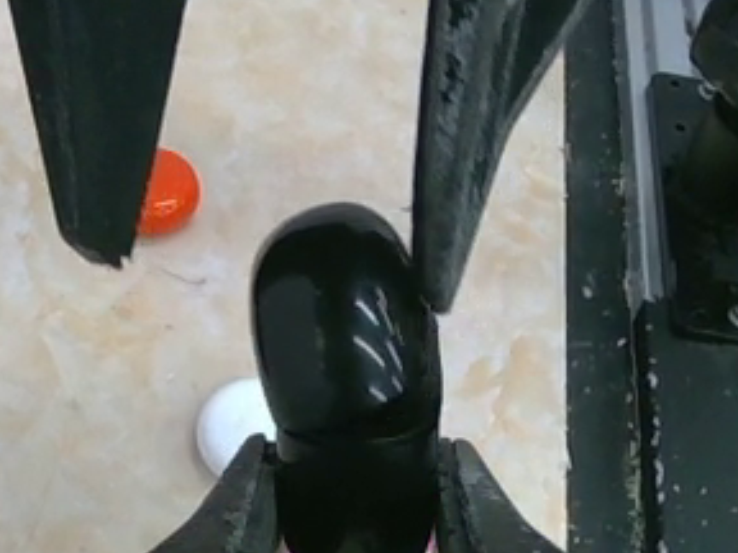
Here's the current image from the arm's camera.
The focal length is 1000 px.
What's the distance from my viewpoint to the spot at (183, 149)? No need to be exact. 53 centimeters
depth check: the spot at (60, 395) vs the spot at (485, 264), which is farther The spot at (485, 264)
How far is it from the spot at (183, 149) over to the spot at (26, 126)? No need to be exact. 8 centimeters
